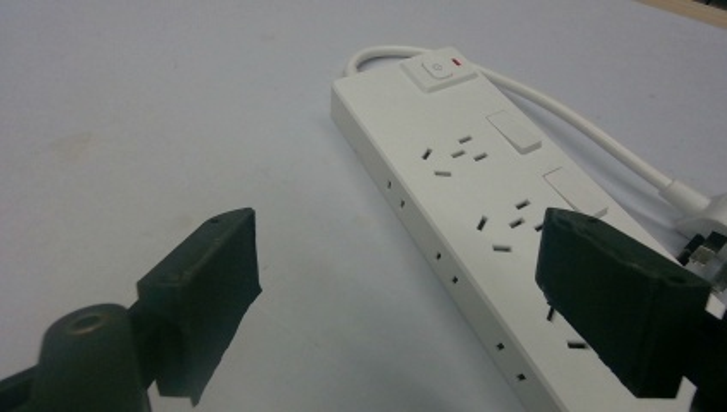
Depth of the surface at (491, 163) from the viewer, in inches?
Answer:
7.2 in
What is the depth value of the white plastic power strip seen at (479, 206), in inches?
Answer:
6.6 in
How far is the surface at (299, 306) located from the surface at (384, 141), in inches?
Answer:
3.5 in
how far apart the surface at (611, 42) and the square rocker switch seen at (438, 71)
Answer in inches.
Answer:
6.8 in
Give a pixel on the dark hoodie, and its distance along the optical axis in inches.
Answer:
No dark hoodie in view, so I can't say.
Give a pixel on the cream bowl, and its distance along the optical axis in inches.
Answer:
I can't spot any cream bowl.
